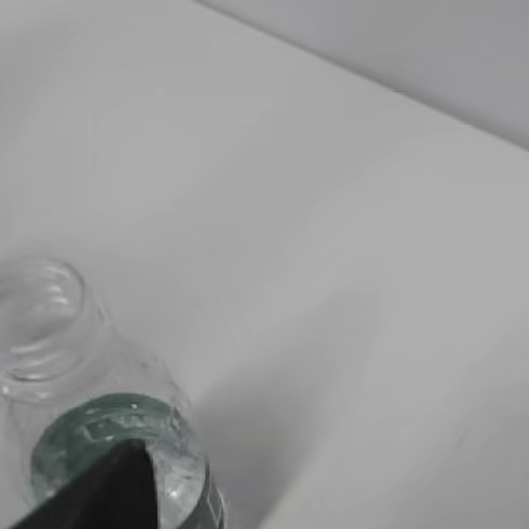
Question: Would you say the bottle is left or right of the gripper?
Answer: Left.

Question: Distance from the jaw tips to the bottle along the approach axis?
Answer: About 8.0 cm.

